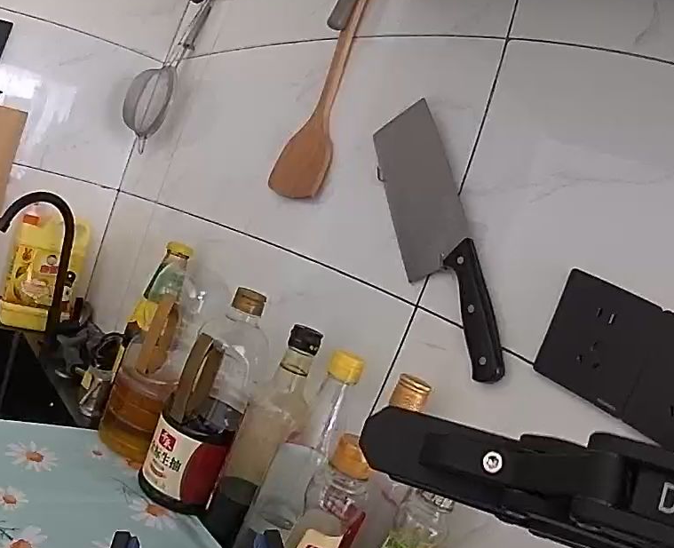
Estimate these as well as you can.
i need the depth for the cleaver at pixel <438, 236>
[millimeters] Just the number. 515
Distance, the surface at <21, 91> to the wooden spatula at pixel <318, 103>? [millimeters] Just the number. 620
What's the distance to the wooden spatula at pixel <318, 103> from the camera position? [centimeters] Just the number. 69
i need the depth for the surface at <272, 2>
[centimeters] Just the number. 86
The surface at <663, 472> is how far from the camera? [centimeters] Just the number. 9
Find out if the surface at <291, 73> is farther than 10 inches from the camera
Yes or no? Yes
